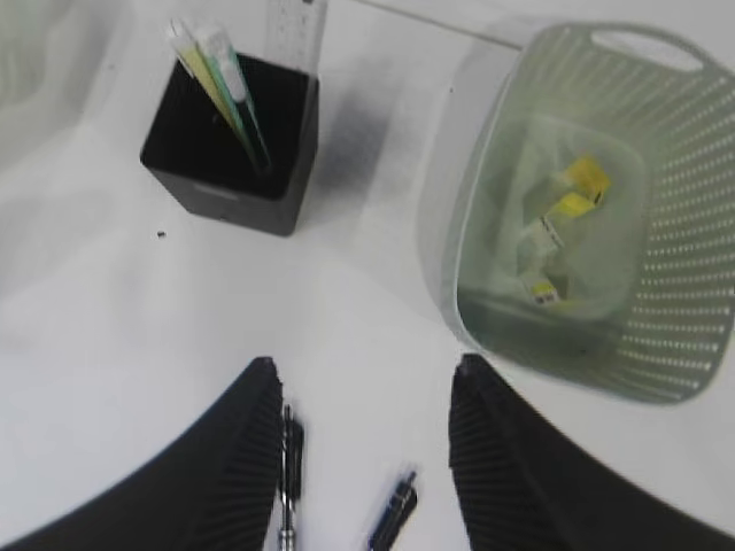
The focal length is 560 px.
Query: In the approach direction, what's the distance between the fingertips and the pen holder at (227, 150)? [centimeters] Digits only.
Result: 18.9
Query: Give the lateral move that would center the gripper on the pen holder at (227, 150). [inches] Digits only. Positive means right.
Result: -2.6
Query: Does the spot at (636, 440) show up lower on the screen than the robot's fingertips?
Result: yes
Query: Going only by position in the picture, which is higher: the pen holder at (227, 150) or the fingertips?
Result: the pen holder at (227, 150)
